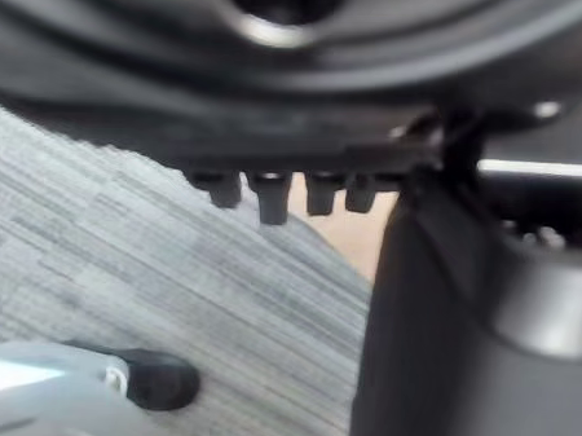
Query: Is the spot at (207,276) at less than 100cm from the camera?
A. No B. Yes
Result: B.
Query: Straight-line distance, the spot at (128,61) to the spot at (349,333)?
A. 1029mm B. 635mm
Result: B.
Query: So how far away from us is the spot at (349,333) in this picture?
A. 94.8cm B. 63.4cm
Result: B.
